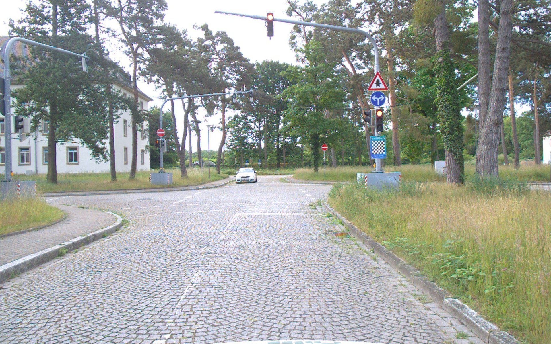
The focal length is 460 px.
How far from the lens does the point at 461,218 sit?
7210mm

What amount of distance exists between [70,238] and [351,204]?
25.7 feet

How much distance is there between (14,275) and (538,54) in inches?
862

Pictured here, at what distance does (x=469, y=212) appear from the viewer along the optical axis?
743 centimetres

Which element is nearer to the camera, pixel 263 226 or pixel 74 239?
pixel 74 239

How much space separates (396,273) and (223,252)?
2.97m

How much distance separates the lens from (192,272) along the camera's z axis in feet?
22.3

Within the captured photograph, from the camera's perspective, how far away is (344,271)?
22.7ft

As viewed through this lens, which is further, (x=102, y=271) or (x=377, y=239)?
(x=377, y=239)

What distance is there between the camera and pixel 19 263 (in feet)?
24.5

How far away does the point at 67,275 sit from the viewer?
7.03 metres

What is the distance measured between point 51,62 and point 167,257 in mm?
28794

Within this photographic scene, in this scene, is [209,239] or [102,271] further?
[209,239]

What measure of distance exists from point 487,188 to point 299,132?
32762mm

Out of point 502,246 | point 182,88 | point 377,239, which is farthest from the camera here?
point 182,88

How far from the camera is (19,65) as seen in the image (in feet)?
100

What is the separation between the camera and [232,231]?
35.5 ft

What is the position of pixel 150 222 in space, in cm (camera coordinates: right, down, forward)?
(-383, 152, 1374)

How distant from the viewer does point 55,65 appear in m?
34.4

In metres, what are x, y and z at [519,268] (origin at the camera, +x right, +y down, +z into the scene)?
(2.66, 1.05, 5.14)

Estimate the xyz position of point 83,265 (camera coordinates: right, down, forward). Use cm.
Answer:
(-328, 154, 775)

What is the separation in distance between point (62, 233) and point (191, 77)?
95.6ft

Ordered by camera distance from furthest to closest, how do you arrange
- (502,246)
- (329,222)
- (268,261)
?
(329,222) > (268,261) > (502,246)
